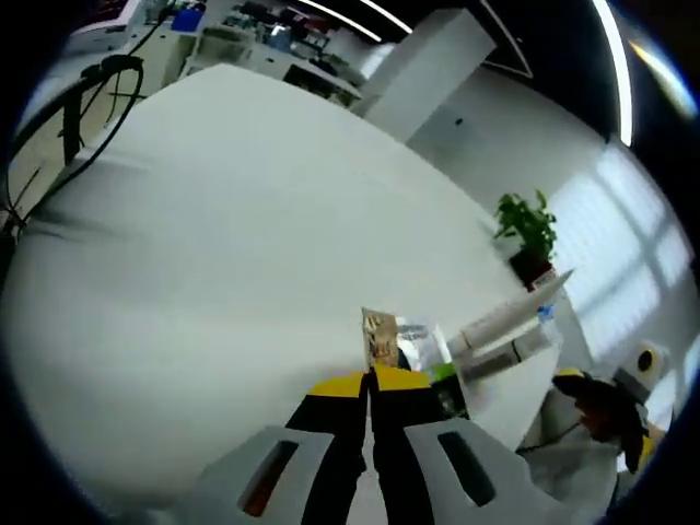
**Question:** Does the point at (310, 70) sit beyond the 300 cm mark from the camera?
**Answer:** no

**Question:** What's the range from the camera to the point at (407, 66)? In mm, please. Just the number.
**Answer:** 1881

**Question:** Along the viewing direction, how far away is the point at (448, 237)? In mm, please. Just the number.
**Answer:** 535

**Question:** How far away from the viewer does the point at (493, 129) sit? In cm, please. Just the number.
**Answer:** 229.6

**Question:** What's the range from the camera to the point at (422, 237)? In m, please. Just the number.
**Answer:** 0.432

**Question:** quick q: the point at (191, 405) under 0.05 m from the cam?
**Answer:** no

